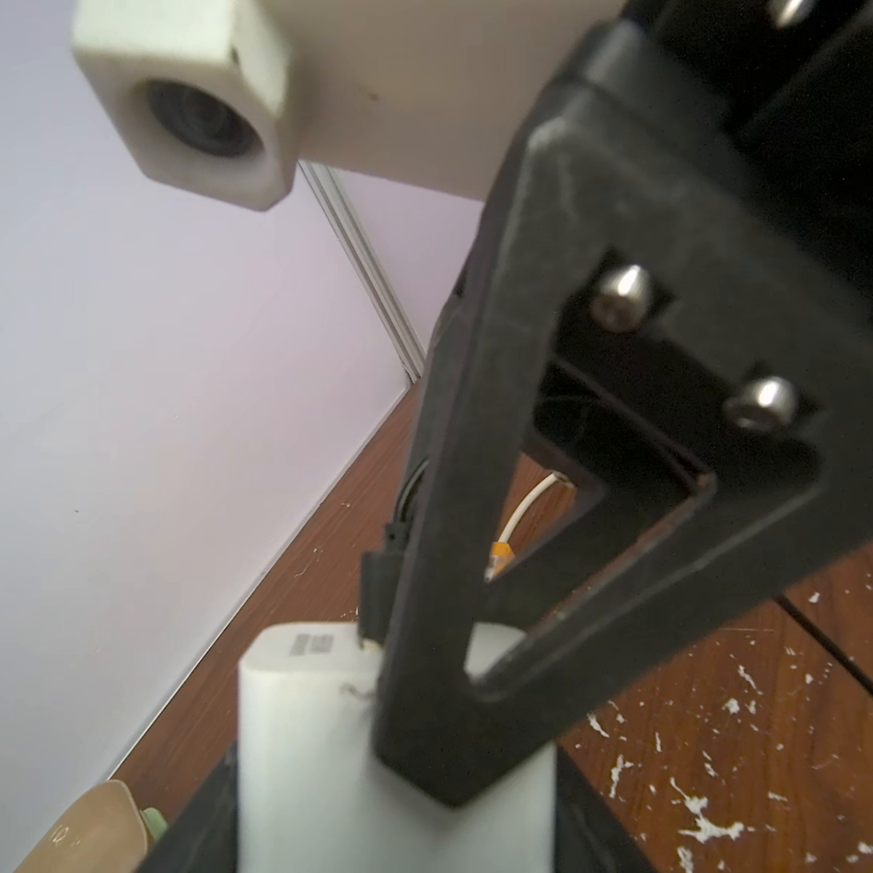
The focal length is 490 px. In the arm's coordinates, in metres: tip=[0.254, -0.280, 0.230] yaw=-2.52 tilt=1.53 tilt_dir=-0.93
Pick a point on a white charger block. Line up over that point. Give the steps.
White charger block: at (318, 748)
Spot straight below the gripper: (391, 752)
Error right in the image: about 0.007 m (as if seen from straight overhead; perspective puts the point's pixel left of the landing spot)
Error up in the image: about -0.018 m
Image right, in the arm's axes = (cos(yaw), sin(yaw)) = (cos(-2.52), sin(-2.52)) = (-0.813, -0.582)
Image up, in the arm's axes = (-sin(yaw), cos(yaw)) = (0.582, -0.813)
Move = error right * image right + error up * image up = 0.007 * (-0.813, -0.582) + (-0.018) * (0.582, -0.813) = (-0.016, 0.011) m
New position = tip + move = (0.254, -0.280) + (-0.016, 0.011) = (0.238, -0.269) m
Distance to move = sqrt((-0.016)^2 + 0.011^2) = 0.019 m
Lined up already (within 0.02 m)? 0.019 < 0.02, so yes
